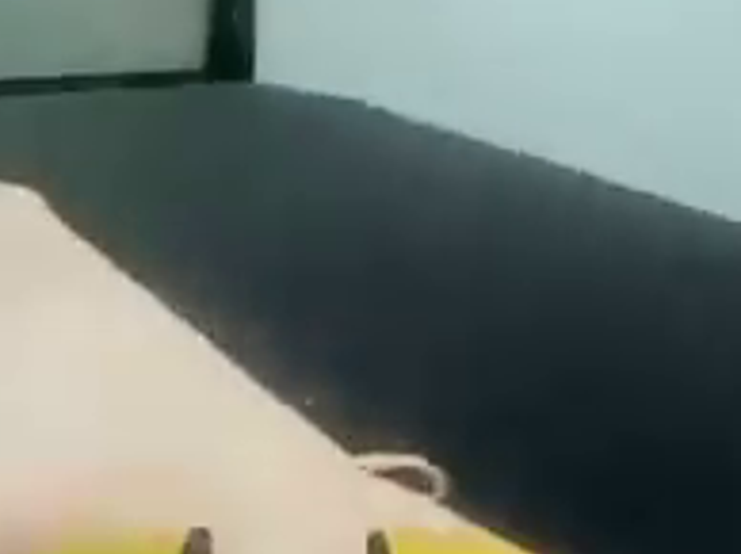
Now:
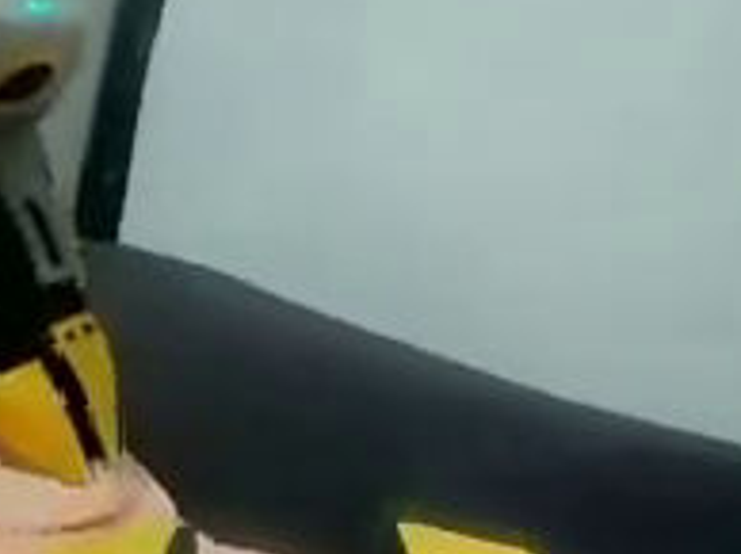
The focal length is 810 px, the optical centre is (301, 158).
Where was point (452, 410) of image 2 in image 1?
[595, 238]
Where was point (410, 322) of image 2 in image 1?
[552, 137]
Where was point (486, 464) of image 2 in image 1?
[629, 302]
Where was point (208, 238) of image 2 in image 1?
[341, 65]
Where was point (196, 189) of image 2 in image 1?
[324, 16]
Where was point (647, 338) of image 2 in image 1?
out of view
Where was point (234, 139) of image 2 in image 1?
out of view
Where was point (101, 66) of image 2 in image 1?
out of view
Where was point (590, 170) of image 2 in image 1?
out of view
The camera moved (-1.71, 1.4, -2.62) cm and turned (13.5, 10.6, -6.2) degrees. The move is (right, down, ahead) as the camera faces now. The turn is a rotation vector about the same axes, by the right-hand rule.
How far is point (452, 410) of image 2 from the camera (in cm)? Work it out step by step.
Match in image 1: (595, 238)
Lens distortion: too large to triangulate
Depth ≈ 51.5 cm
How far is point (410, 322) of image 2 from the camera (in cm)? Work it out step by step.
Match in image 1: (552, 137)
Lens distortion: too large to triangulate
Depth ≈ 76.5 cm
